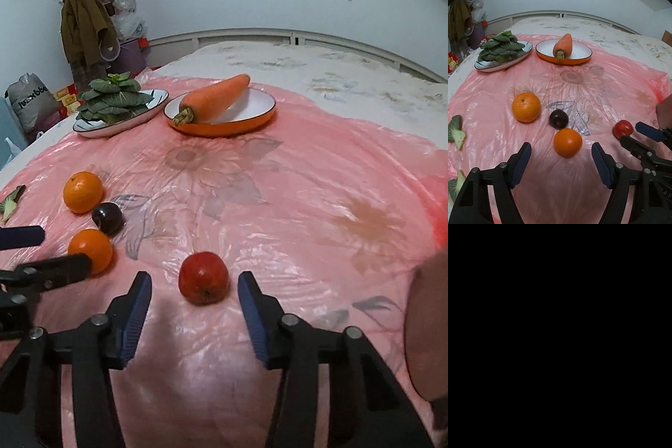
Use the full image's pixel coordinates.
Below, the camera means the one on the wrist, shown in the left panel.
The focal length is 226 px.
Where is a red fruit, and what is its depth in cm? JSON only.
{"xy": [203, 278], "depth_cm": 12.8}
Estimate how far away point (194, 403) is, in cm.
9.3
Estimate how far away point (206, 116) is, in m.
0.269
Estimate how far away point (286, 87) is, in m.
0.367
